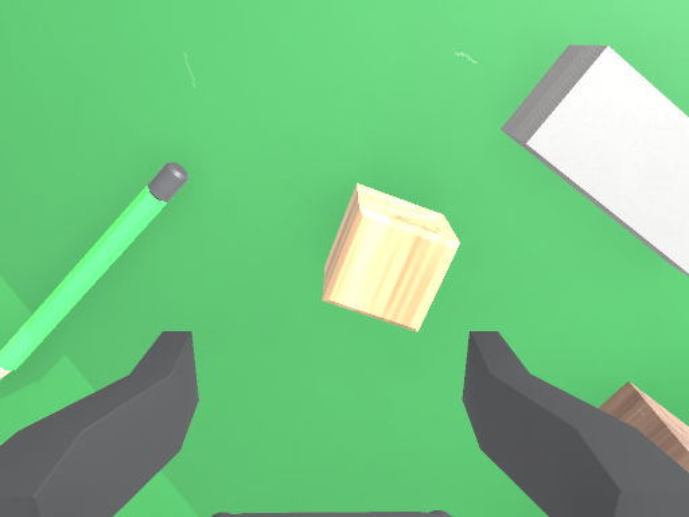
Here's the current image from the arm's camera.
Seen from the camera, the block at (612, 144) lies at a depth of 130 mm.
The cube at (388, 259) is at a depth of 136 mm.
The z-distance from the camera to the spot at pixel (198, 512) is 202 mm.
